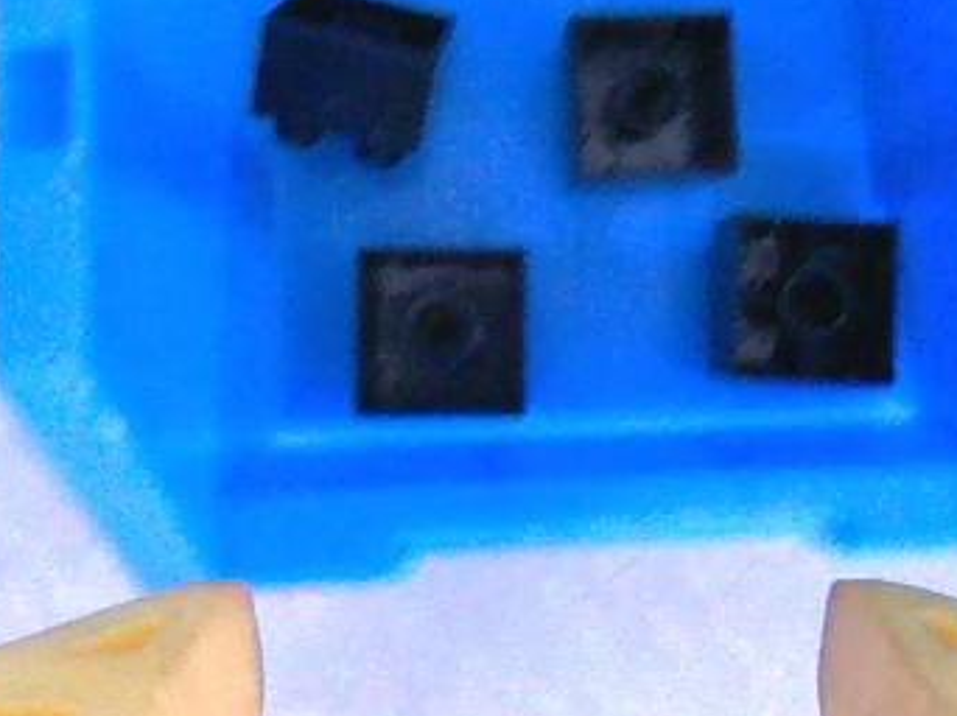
Scanning this photo from top to bottom, which of the tiny black squarish plastic brick at [351, 62] or the black one-stud square at [443, 314] do you reach last?

the black one-stud square

After a quarter turn clockwise of the image, which of the tiny black squarish plastic brick at [351, 62] or the black one-stud square at [443, 314] lies closer to the left edge?

the black one-stud square

